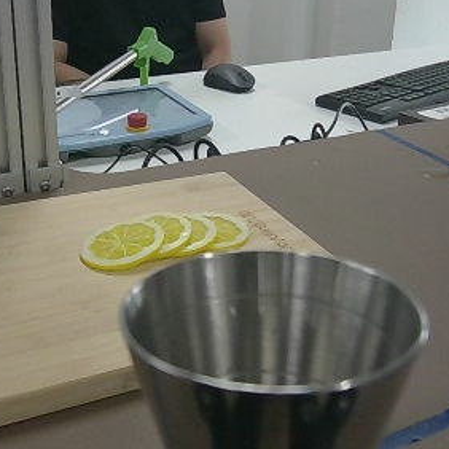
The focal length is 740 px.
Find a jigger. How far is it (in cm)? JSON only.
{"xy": [277, 421], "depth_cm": 16.0}
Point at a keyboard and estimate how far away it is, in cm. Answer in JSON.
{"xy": [381, 99], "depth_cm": 125.8}
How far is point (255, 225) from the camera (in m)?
0.563
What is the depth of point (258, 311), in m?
0.208
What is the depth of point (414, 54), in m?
1.653
